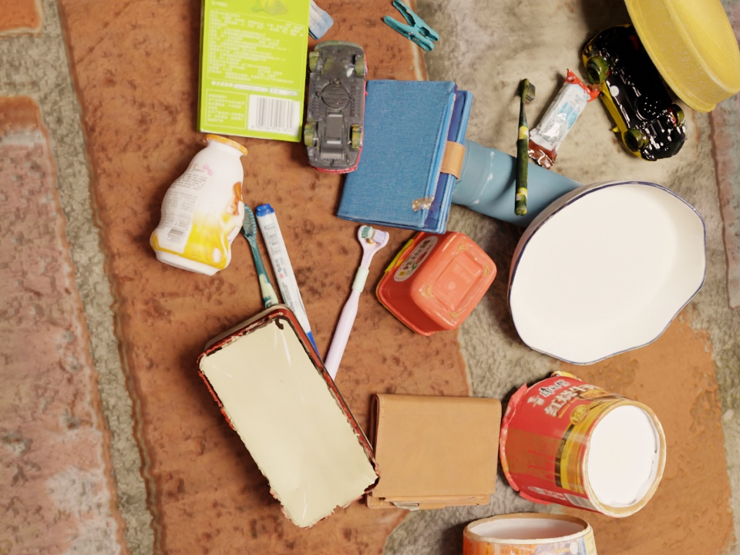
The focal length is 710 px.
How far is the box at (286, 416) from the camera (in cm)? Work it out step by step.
Edges: (237, 326), (344, 507)
Physical size ≈ 17.3 cm
Size in the image = sqrt((344 - 237)^2 + (507 - 326)^2) = 210 px
Depth = focal length * physical size / size in the image = 710 * 17.3 / 210 = 58.5 cm
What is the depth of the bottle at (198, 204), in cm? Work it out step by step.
Edges: (225, 138), (184, 269)
Physical size ≈ 11.1 cm
Size in the image = sqrt((225 - 184)^2 + (269 - 138)^2) = 137 px
Depth = focal length * physical size / size in the image = 710 * 11.1 / 137 = 57.5 cm
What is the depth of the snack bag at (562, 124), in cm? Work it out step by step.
Edges: (583, 81), (534, 161)
Physical size ≈ 9.6 cm
Size in the image = sqrt((583 - 534)^2 + (161 - 81)^2) = 94 px
Depth = focal length * physical size / size in the image = 710 * 9.6 / 94 = 72.5 cm
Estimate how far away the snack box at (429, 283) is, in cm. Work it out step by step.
Edges: (471, 239), (403, 324)
Physical size ≈ 10.0 cm
Size in the image = sqrt((471 - 403)^2 + (324 - 239)^2) = 109 px
Depth = focal length * physical size / size in the image = 710 * 10.0 / 109 = 65.1 cm
